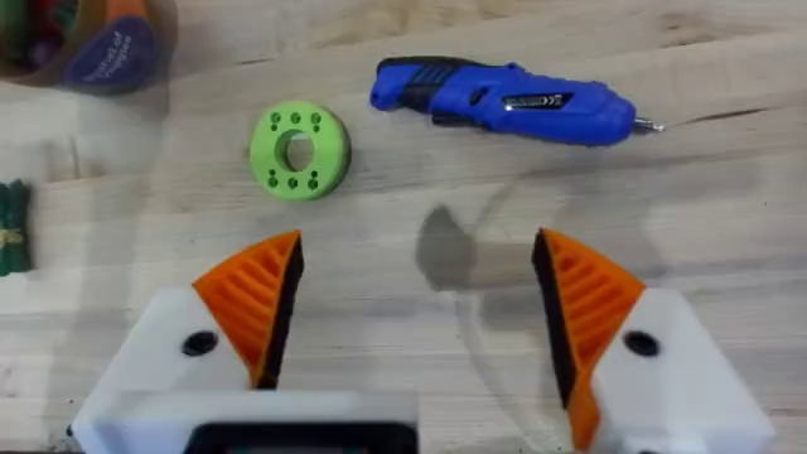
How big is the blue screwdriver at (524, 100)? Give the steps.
Actual size ~ 21.6 cm
Opposite edges: (376, 80), (647, 118)
Size in the image = sqrt((647 - 376)**2 + (118 - 80)**2) = 274 px
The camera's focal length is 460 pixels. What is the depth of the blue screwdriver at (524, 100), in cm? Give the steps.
Depth = focal length * actual size / size in the image = 460 * 21.6 / 274 = 36.3 cm
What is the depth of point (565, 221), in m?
0.376
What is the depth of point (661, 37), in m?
0.359
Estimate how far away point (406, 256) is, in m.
0.405
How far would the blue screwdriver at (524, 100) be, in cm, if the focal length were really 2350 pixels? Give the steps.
Depth = focal length * actual size / size in the image = 2350 * 21.6 / 274 = 185.3 cm
